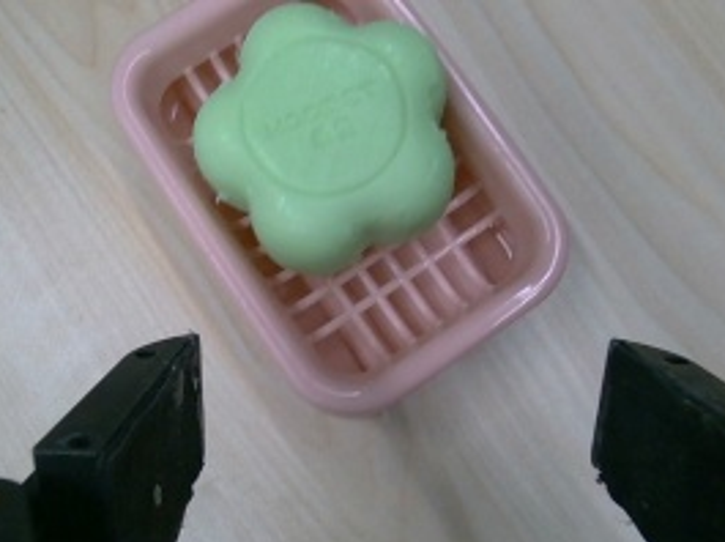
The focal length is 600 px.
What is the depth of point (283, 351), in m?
0.152
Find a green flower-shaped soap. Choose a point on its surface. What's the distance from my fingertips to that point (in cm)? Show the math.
Where the fingertips would meet: pixel (388, 362), depth: about 11.2 cm
Green flower-shaped soap: pixel (318, 140), depth: about 13.6 cm
Ahead = object depth - fingertip depth = 13.6 - 11.2 = 2.4 cm
Right of the fingertips: about -1.4 cm
Down from the fingertips: about -4.9 cm
Total distance = sqrt(ahead^2 + right^2 + down^2) = sqrt(2.4^2 + (-1.4)^2 + (-4.9)^2) = 5.6 cm
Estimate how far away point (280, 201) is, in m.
0.138
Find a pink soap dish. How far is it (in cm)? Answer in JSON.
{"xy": [365, 329], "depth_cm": 16.8}
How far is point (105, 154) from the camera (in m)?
0.192
